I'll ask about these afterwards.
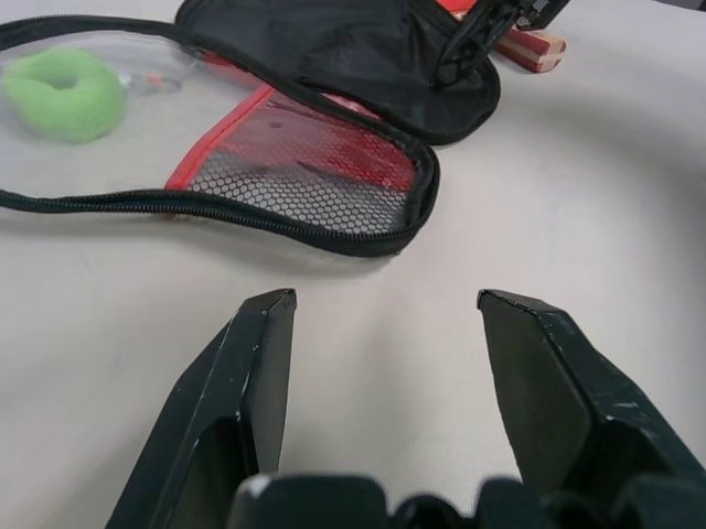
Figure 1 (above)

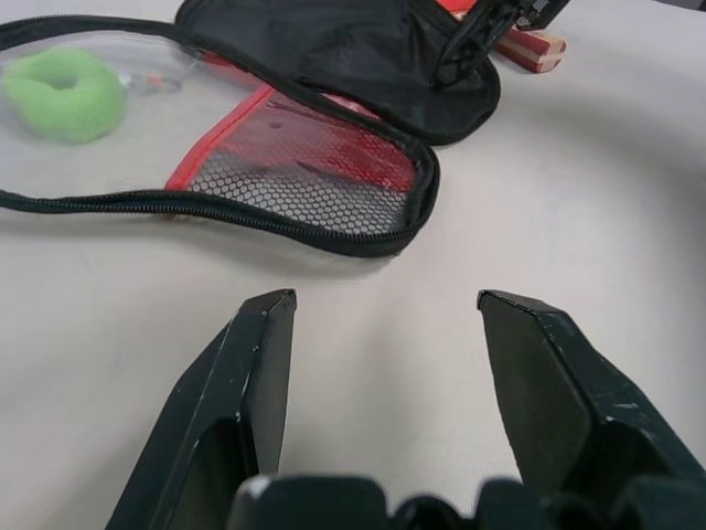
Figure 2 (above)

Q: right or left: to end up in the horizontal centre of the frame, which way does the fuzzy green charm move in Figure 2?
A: right
